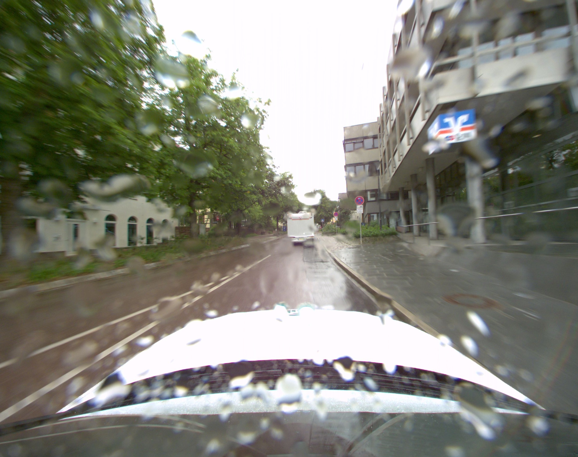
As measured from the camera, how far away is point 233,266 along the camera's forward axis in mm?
8439

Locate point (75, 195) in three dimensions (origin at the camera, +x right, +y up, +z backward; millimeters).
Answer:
(-8739, 1255, -8682)

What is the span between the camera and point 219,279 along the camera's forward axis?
6183 mm

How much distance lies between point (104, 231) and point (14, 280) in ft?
36.4

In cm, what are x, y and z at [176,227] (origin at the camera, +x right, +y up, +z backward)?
(-1184, 0, -2192)

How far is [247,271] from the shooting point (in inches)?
288

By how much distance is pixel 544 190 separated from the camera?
7751 millimetres

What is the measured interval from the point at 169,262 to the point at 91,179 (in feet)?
18.1

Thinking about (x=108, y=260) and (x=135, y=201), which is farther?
(x=135, y=201)

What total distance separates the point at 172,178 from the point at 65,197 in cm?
502

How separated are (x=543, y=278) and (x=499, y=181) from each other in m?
11.0

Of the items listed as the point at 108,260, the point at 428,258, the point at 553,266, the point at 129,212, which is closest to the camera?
the point at 553,266

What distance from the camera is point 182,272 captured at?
7.53 m

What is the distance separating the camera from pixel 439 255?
24.7 ft

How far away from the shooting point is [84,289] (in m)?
6.99

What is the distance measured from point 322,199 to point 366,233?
4518 cm

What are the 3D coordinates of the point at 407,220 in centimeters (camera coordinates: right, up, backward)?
(1420, 77, -2674)

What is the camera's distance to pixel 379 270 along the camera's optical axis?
651 cm

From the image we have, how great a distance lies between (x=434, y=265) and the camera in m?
6.51

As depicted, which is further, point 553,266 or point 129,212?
point 129,212

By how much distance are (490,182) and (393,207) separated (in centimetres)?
1661

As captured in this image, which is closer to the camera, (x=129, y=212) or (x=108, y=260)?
(x=108, y=260)

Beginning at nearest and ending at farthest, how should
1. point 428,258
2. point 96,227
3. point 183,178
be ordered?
point 428,258 < point 183,178 < point 96,227
